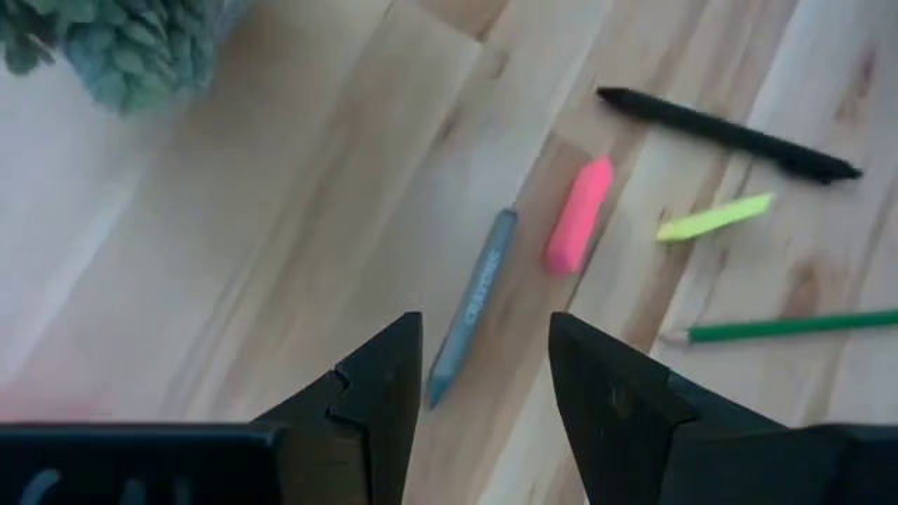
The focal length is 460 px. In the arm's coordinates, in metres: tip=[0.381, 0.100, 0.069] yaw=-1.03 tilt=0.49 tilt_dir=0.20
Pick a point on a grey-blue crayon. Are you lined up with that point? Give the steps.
Grey-blue crayon: at (456, 344)
Spot straight below the gripper: (442, 322)
Offset right in the image: about 0.006 m
Offset up in the image: about -0.009 m
Image right, in the arm's axes = (cos(yaw), sin(yaw)) = (cos(-1.03), sin(-1.03)) = (0.515, -0.857)
Image up, in the arm's axes = (-sin(yaw), cos(yaw)) = (0.857, 0.515)
Move = offset right * image right + offset up * image up = 0.006 * (0.515, -0.857) + (-0.009) * (0.857, 0.515) = (-0.005, -0.010) m
Goal = tip + move = (0.381, 0.100) + (-0.005, -0.010) = (0.376, 0.090) m
Length of the move = sqrt((-0.005)^2 + (-0.010)^2) = 0.011 m
Lined up (within 0.02 m)? 0.011 < 0.02, so yes
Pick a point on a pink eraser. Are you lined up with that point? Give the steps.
Pink eraser: at (568, 243)
Spot straight below the gripper: (442, 322)
Offset right in the image: about 0.054 m
Offset up in the image: about 0.033 m
Image right, in the arm's axes = (cos(yaw), sin(yaw)) = (cos(-1.03), sin(-1.03)) = (0.515, -0.857)
Image up, in the arm's axes = (-sin(yaw), cos(yaw)) = (0.857, 0.515)
Move = offset right * image right + offset up * image up = 0.054 * (0.515, -0.857) + 0.033 * (0.857, 0.515) = (0.056, -0.029) m
Goal = tip + move = (0.381, 0.100) + (0.056, -0.029) = (0.437, 0.071) m
Length of the move = sqrt(0.056^2 + (-0.029)^2) = 0.063 m
Lined up (within 0.02 m)? 0.063 >= 0.02, so no
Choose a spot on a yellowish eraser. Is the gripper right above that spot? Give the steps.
Yellowish eraser: at (699, 223)
Spot straight below the gripper: (442, 322)
Offset right in the image: about 0.111 m
Offset up in the image: about 0.042 m
Image right, in the arm's axes = (cos(yaw), sin(yaw)) = (cos(-1.03), sin(-1.03)) = (0.515, -0.857)
Image up, in the arm's axes = (-sin(yaw), cos(yaw)) = (0.857, 0.515)
Move = offset right * image right + offset up * image up = 0.111 * (0.515, -0.857) + 0.042 * (0.857, 0.515) = (0.093, -0.073) m
Goal = tip + move = (0.381, 0.100) + (0.093, -0.073) = (0.474, 0.027) m
Length of the move = sqrt(0.093^2 + (-0.073)^2) = 0.118 m
Lined up (within 0.02 m)? 0.118 >= 0.02, so no
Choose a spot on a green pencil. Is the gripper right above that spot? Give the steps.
Green pencil: at (727, 331)
Spot straight below the gripper: (442, 322)
Offset right in the image: about 0.137 m
Offset up in the image: about -0.007 m
Image right, in the arm's axes = (cos(yaw), sin(yaw)) = (cos(-1.03), sin(-1.03)) = (0.515, -0.857)
Image up, in the arm's axes = (-sin(yaw), cos(yaw)) = (0.857, 0.515)
Move = offset right * image right + offset up * image up = 0.137 * (0.515, -0.857) + (-0.007) * (0.857, 0.515) = (0.065, -0.121) m
Goal = tip + move = (0.381, 0.100) + (0.065, -0.121) = (0.446, -0.021) m
Length of the move = sqrt(0.065^2 + (-0.121)^2) = 0.137 m
Lined up (within 0.02 m)? 0.137 >= 0.02, so no
